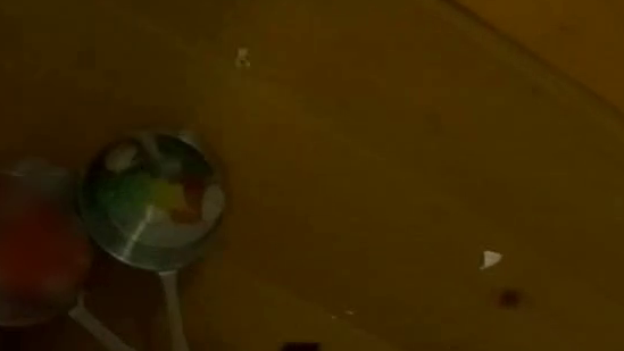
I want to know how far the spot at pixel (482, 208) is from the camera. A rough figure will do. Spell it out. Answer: thirty-nine centimetres
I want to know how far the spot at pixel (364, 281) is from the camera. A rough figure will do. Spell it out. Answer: forty centimetres
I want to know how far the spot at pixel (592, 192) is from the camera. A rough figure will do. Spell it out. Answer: thirty-nine centimetres
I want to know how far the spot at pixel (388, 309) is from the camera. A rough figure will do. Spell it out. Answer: forty-one centimetres
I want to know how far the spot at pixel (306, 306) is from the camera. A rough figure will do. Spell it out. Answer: forty-one centimetres
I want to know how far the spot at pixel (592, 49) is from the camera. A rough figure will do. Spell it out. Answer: thirty-seven centimetres
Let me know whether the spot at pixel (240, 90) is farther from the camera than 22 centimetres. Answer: yes
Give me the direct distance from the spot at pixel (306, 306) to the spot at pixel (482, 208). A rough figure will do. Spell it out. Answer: ten centimetres
